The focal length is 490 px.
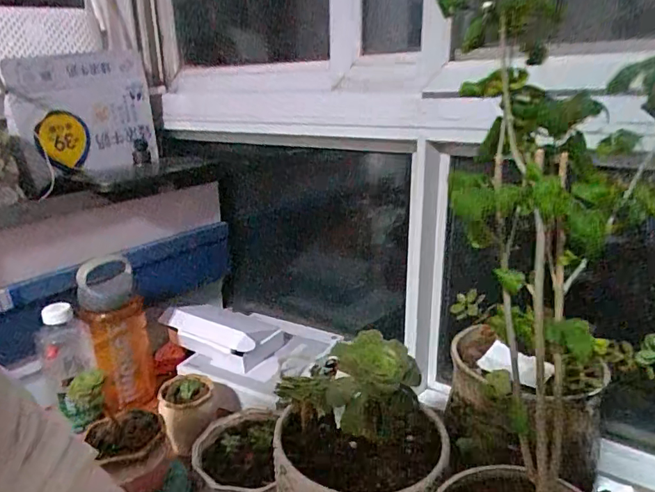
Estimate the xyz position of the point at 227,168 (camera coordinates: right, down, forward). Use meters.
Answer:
(-0.234, -0.181, 1.132)

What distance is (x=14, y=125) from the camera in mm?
860

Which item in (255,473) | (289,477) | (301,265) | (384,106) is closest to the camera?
(289,477)

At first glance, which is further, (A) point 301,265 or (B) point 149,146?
(A) point 301,265

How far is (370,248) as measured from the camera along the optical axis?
126.2 cm

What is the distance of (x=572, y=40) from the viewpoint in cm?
49.6

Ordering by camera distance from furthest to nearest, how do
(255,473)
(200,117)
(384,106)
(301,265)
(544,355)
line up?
(301,265) > (200,117) > (384,106) > (255,473) > (544,355)

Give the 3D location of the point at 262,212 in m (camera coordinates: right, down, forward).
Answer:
(-0.167, -0.086, 1.241)

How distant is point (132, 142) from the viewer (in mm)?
1029

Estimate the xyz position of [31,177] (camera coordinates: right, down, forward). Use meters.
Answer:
(-0.524, -0.122, 0.860)

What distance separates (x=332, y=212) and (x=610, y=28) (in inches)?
30.81

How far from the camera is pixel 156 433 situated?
615 millimetres

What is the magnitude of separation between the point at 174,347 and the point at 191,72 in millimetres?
632

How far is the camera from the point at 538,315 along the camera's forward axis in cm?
34.5

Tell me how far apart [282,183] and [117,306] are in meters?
0.48

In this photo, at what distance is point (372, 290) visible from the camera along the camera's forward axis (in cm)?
132.8

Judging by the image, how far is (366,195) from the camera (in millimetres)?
1140

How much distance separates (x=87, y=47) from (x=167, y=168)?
272 millimetres

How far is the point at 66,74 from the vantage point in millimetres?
919

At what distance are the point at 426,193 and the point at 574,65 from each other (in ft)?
1.41

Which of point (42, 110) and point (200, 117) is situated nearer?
point (42, 110)

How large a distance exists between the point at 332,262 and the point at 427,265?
28.1 centimetres

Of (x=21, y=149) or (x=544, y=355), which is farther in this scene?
(x=21, y=149)
